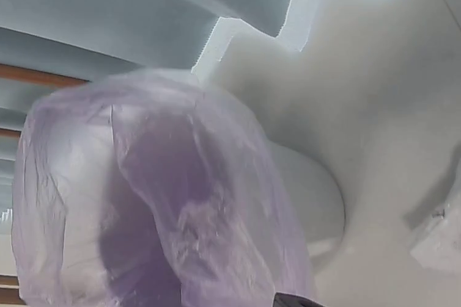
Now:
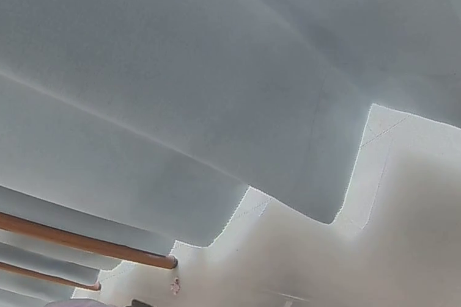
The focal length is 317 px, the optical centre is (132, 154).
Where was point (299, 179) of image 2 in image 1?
[252, 3]
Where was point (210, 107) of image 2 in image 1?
out of view
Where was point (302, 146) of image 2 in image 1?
out of view
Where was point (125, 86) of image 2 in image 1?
out of view
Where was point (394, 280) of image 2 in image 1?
[326, 71]
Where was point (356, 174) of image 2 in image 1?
[296, 3]
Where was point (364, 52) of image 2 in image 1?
out of view
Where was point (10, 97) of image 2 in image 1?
out of view
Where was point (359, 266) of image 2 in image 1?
[301, 66]
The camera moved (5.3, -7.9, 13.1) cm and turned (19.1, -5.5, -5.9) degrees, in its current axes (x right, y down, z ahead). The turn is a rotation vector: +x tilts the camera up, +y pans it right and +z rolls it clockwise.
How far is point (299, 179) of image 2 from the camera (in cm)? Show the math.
In image 1: (252, 3)
Lens distortion: too large to triangulate
Depth by eye ≈ 31.0 cm
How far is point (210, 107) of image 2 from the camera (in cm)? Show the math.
In image 1: out of view, so can't triangulate
Depth by eye ≈ 25.6 cm
